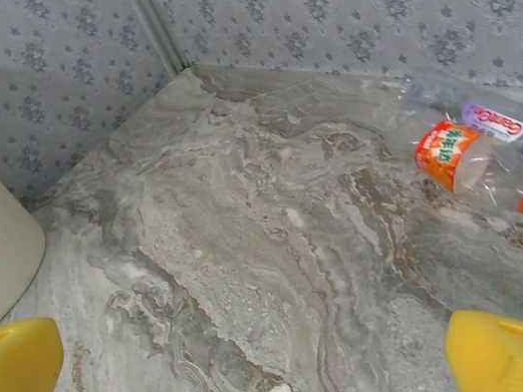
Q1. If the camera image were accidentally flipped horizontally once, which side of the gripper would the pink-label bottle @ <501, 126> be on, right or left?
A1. left

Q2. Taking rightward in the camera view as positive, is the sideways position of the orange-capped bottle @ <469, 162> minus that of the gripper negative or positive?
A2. positive

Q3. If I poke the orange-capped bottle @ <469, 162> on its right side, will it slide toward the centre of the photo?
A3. yes

